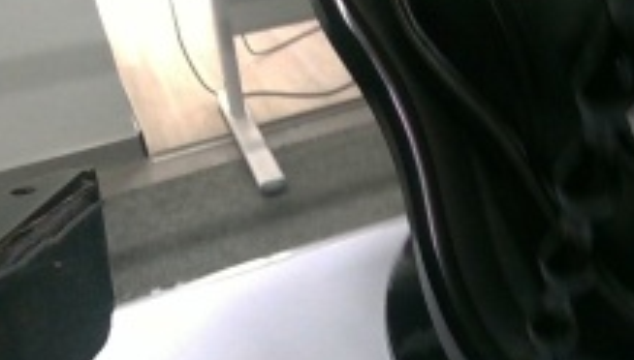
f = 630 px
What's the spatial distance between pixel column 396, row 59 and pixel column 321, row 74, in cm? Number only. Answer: 175.5
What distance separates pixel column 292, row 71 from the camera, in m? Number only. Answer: 2.032
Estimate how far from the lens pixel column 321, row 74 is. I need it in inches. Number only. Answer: 79.2
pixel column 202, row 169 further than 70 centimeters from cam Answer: Yes.
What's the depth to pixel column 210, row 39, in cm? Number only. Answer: 205.8
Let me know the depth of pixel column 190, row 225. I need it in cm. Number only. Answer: 146.1
